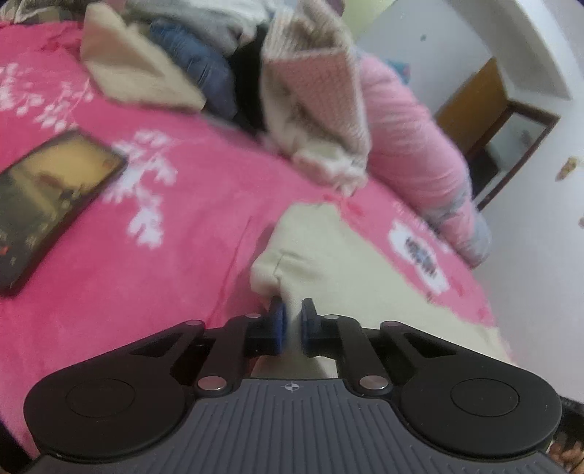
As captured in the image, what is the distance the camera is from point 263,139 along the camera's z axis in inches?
17.84

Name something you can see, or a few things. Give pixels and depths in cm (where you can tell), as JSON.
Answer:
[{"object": "cream garment", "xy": [350, 263]}, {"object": "dark tablet", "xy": [47, 197]}, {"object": "pink flowered bed cover", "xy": [175, 233], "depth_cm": 18.6}]

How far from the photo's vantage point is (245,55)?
1.232 feet

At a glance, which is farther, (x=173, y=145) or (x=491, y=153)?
(x=491, y=153)

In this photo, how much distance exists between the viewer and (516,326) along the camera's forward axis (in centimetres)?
113.9

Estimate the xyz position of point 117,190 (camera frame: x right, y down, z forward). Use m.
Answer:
(-0.132, -0.037, 0.173)

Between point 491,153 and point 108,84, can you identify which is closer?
point 108,84

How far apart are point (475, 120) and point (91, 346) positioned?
2.94 metres

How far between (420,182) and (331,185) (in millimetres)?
414

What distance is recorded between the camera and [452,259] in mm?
788

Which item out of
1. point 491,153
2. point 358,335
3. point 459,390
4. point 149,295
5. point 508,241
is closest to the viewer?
point 459,390

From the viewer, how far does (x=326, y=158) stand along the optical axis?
1.507 feet

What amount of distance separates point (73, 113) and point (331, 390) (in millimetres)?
322

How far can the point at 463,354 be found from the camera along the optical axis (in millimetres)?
65

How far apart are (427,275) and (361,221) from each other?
7.37 inches

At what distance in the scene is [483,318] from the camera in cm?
59.9

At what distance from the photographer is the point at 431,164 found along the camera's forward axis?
0.72 m

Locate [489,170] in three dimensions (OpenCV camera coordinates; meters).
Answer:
(1.923, -0.672, 2.114)
